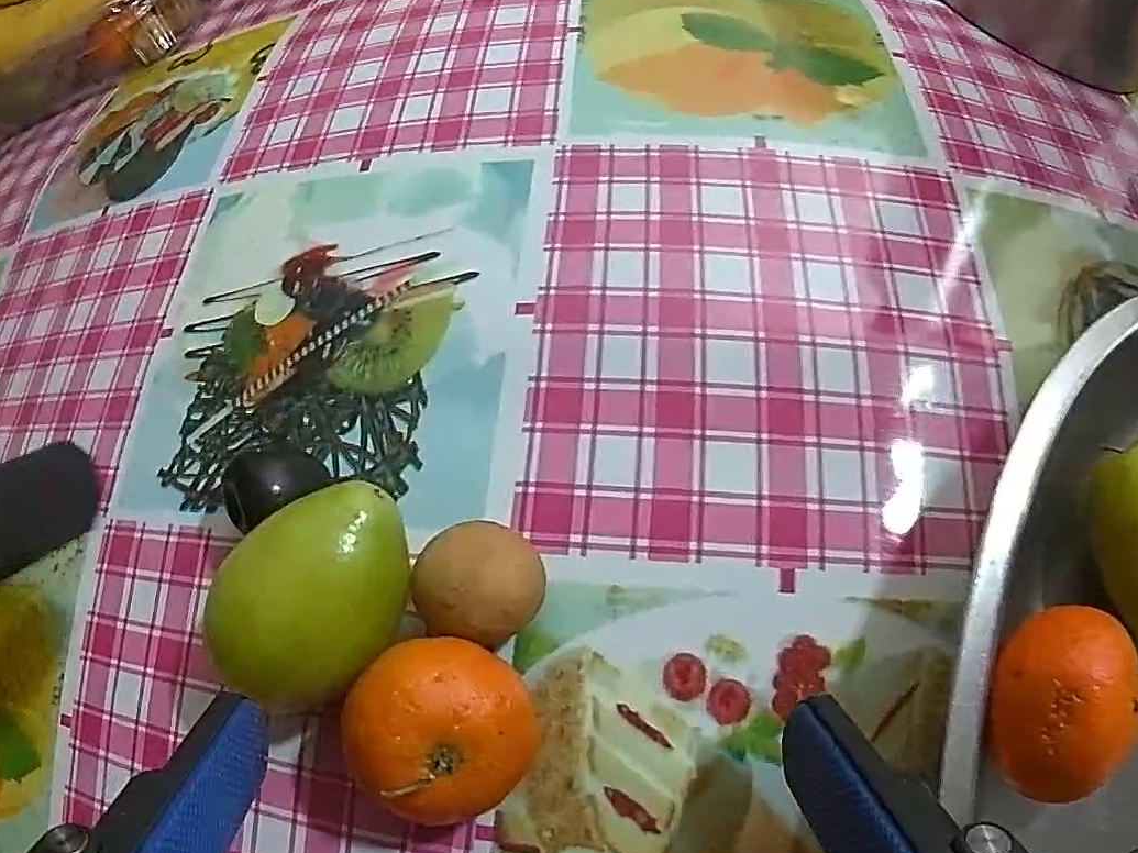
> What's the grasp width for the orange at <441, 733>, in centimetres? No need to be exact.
About 3 cm.
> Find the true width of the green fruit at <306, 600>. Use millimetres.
Best guess: 34 mm.
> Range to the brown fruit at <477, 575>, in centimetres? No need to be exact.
Roughly 13 cm.
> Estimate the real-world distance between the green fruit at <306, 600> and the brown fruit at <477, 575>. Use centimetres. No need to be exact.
approx 3 cm
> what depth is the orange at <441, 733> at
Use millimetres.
It's roughly 113 mm from the lens.
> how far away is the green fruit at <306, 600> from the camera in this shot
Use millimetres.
Roughly 118 mm from the viewpoint.
